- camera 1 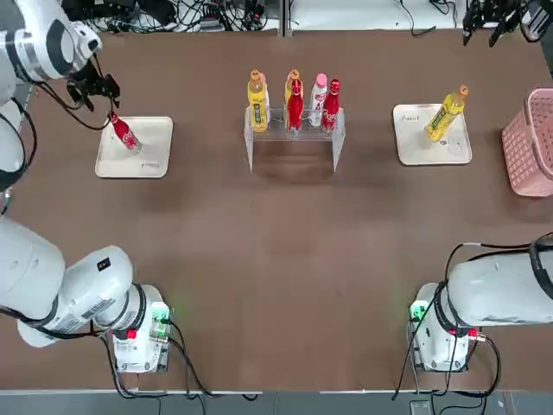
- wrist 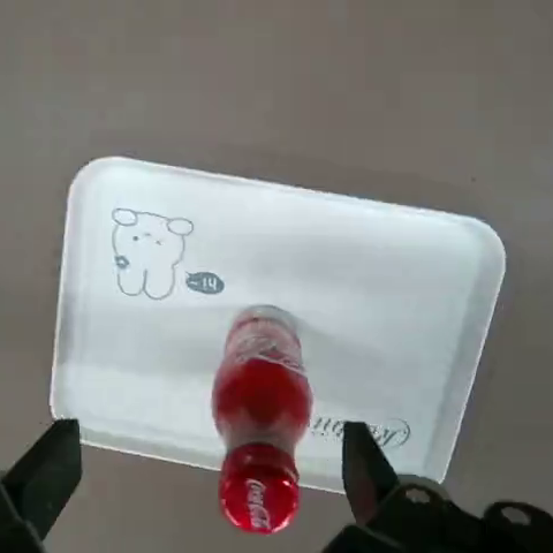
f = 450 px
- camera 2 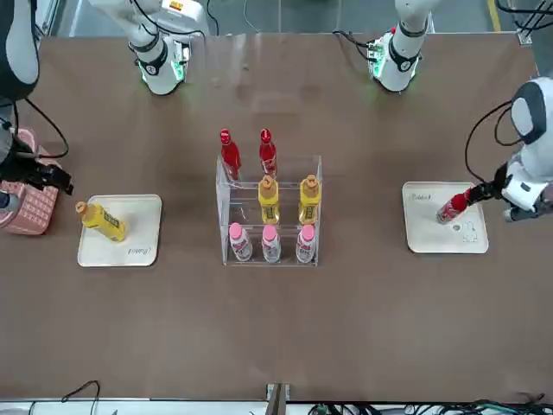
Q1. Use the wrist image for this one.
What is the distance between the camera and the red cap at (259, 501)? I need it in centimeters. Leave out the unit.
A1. 15.2

